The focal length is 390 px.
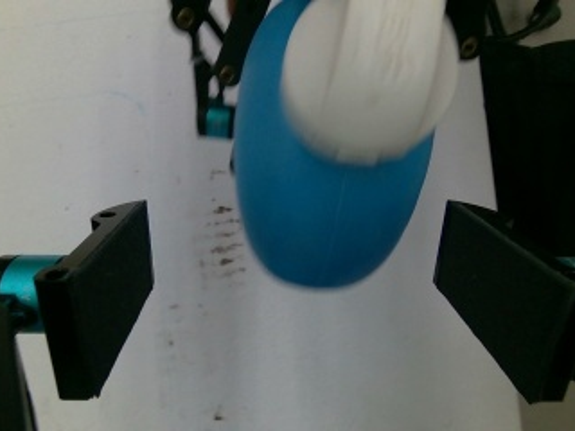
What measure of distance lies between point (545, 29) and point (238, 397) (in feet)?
3.326

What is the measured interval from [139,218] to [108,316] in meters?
0.028

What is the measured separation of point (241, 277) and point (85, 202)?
0.156m

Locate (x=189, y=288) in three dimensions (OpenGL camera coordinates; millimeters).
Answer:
(-87, -64, -338)

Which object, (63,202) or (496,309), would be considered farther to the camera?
(63,202)

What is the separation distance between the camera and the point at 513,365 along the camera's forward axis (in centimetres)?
8.0

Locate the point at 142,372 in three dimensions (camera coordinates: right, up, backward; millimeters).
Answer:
(-127, -138, -334)

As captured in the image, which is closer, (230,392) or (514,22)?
(230,392)

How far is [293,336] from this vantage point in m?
0.340

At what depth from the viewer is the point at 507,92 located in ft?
1.473

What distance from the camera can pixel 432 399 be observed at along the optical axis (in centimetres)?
34.3

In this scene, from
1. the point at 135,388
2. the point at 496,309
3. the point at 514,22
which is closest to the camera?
the point at 496,309

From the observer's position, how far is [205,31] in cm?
34.6

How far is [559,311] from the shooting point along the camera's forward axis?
69 millimetres

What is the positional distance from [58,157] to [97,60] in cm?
9.6

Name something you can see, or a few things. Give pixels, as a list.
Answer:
- cap [369, 72]

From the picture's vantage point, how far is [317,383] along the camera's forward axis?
0.339 meters

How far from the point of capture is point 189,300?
1.109 feet
